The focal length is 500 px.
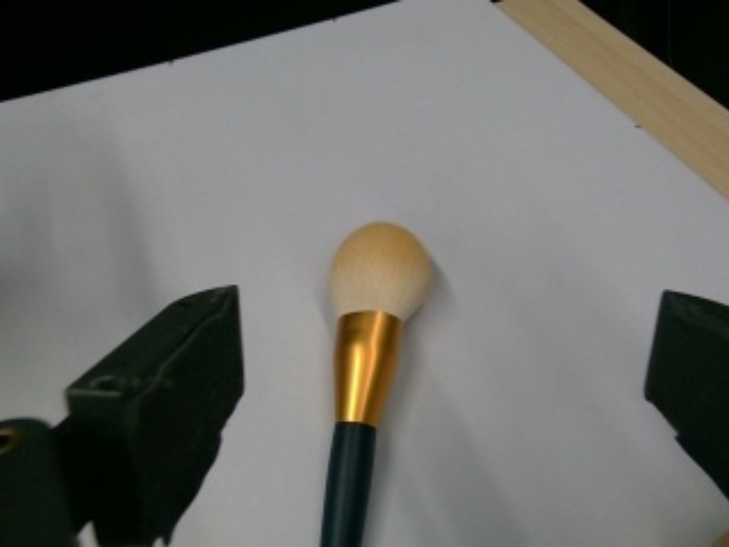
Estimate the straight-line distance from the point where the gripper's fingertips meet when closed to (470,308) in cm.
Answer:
13.0

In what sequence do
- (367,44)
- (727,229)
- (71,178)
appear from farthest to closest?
(367,44), (71,178), (727,229)

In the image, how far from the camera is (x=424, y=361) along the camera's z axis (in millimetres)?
223

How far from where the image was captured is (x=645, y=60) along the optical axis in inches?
14.80

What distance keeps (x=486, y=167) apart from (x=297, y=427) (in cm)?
18.0

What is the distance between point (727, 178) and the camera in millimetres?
299

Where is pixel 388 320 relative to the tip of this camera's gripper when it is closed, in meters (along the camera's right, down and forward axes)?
(-0.006, 0.013, 0.097)

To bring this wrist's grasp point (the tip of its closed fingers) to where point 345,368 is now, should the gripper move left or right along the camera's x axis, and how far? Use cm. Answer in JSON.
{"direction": "left", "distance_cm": 2.4}

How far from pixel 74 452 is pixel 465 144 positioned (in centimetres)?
27.6

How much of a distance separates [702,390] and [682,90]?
368mm

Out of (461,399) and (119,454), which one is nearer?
(119,454)

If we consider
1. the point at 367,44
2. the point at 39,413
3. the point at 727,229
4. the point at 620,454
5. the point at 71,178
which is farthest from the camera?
the point at 367,44

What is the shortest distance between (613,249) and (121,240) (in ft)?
0.855

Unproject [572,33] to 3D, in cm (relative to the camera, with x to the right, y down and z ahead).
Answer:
(17.3, -19.9, 39.8)

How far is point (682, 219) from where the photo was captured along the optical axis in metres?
0.259

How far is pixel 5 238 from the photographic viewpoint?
27.8cm

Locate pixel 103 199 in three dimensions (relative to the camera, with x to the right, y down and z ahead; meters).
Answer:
(-0.148, -0.042, 0.290)

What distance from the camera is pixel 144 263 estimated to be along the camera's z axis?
0.862ft

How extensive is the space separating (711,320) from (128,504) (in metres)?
0.088

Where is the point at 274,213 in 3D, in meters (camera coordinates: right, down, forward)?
(-0.049, -0.033, 0.277)

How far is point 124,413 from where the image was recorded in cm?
6.2

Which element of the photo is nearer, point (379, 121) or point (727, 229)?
point (727, 229)

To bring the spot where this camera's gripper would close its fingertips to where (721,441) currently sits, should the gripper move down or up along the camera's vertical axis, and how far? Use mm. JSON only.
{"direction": "down", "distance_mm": 19}

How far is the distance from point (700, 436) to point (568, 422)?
13.5 centimetres

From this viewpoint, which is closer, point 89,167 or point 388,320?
point 388,320

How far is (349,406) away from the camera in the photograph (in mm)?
193

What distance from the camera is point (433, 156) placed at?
11.67 inches
